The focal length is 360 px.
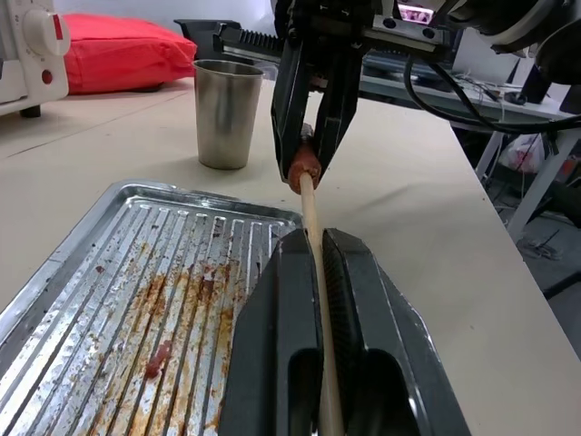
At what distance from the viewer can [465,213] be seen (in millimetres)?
325

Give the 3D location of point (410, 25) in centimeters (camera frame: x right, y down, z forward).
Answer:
(5.4, -8.6, 16.0)

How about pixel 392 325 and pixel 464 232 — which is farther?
pixel 464 232

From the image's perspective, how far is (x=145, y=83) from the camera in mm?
512

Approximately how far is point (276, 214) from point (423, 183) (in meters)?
0.193

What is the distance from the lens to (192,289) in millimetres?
181

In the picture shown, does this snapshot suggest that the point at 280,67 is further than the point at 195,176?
No

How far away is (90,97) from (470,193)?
0.470 meters

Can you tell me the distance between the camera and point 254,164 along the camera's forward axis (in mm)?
349

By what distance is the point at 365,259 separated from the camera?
76mm

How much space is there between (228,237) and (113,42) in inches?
14.81

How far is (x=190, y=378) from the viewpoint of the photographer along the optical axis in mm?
140

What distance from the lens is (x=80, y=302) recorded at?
161 mm

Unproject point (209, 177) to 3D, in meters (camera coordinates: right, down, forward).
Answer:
(-0.070, -0.035, 0.310)

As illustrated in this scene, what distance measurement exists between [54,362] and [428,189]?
1.086 feet

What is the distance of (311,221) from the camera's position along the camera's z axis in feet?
0.388

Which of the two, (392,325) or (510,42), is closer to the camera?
(392,325)
